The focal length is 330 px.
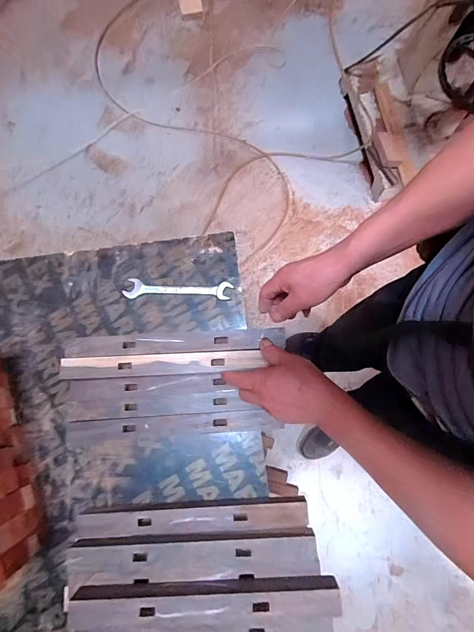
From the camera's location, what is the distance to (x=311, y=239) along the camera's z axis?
52.43 inches

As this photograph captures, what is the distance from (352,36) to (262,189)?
96.6 cm

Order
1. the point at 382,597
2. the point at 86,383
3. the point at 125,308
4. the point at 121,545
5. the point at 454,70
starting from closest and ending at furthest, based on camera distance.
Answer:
the point at 121,545, the point at 86,383, the point at 125,308, the point at 382,597, the point at 454,70

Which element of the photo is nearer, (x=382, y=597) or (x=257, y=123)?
(x=382, y=597)

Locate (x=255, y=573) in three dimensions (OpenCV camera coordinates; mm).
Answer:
(23, 332, 430)

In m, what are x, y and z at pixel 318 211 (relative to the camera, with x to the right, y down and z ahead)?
(0.337, -0.432, 1.364)

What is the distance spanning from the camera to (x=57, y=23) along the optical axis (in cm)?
167.5

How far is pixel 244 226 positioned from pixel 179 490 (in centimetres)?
106.1

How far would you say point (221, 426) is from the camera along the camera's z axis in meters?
0.503

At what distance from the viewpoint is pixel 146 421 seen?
1.655 ft

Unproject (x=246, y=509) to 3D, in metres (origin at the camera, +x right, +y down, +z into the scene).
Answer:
(0.013, 0.275, 0.476)

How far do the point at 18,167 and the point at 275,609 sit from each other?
5.581 feet

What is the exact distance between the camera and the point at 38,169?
143.3 cm

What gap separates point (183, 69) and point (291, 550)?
1803mm

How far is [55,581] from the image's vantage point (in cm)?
49.2

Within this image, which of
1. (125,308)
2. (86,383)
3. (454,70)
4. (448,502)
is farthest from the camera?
(454,70)

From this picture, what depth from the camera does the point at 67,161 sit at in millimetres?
1388

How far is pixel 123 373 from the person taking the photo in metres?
0.489

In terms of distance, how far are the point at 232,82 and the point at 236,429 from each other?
1.566m

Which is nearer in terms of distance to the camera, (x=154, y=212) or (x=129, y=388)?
(x=129, y=388)

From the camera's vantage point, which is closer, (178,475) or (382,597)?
(178,475)

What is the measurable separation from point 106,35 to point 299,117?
0.980 metres

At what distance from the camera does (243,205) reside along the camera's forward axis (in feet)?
4.495
